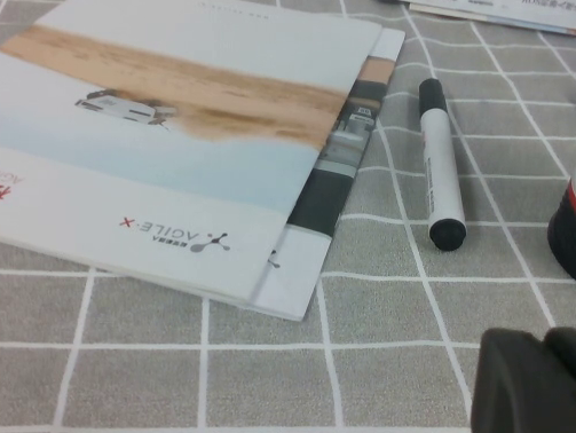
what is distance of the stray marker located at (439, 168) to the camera 13.2 inches
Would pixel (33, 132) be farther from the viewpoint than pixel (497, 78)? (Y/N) N
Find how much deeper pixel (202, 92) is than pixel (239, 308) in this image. 5.0 inches
